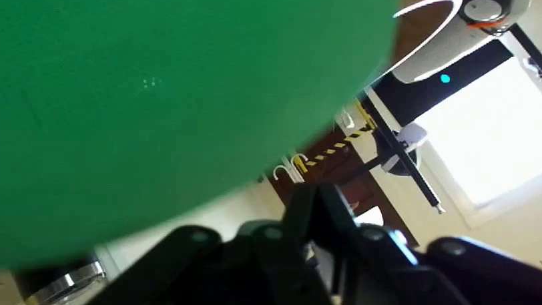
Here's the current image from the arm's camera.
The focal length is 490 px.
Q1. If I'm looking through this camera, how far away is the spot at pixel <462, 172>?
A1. 177.5 inches

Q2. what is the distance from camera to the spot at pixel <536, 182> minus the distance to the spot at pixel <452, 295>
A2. 162.7 inches

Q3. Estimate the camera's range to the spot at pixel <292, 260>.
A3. 4.4 inches

